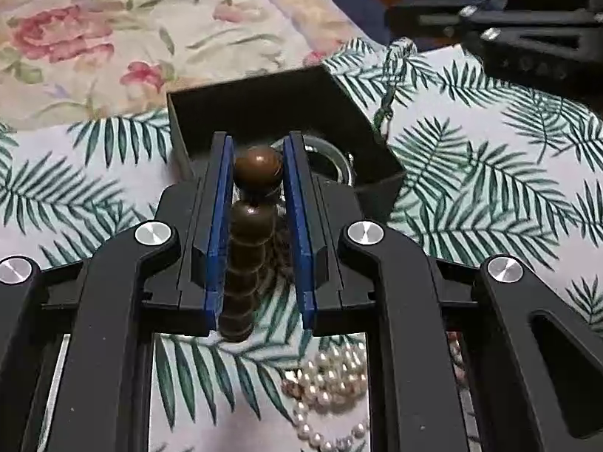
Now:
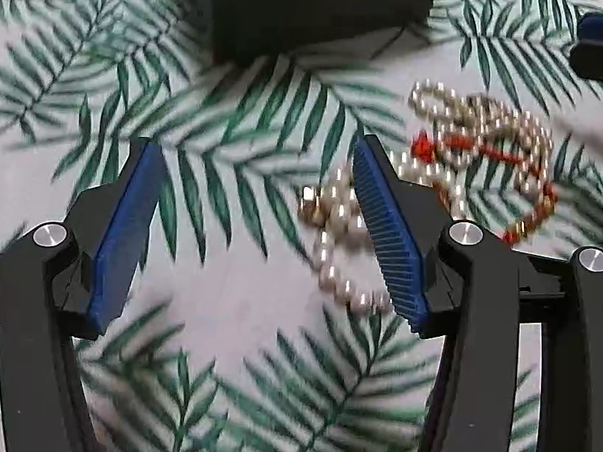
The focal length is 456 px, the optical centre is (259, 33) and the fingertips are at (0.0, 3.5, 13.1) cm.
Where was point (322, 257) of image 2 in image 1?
[299, 418]
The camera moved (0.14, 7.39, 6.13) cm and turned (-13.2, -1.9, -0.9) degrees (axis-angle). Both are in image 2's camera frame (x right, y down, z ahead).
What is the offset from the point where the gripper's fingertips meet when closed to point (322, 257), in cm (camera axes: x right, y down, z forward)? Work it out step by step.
Same point in image 1: (299, 418)
Lens distortion: too large to triangulate
Depth by eye ≈ 15.6 cm
Right of the camera ≈ 2.4 cm
Down from the camera ≈ 8.5 cm
Offset = (right, down, depth) - fingertips = (2.4, 8.5, 15.6) - (0.0, 3.5, 13.1) = (2.4, 5.0, 2.5) cm
Between the fingers? no
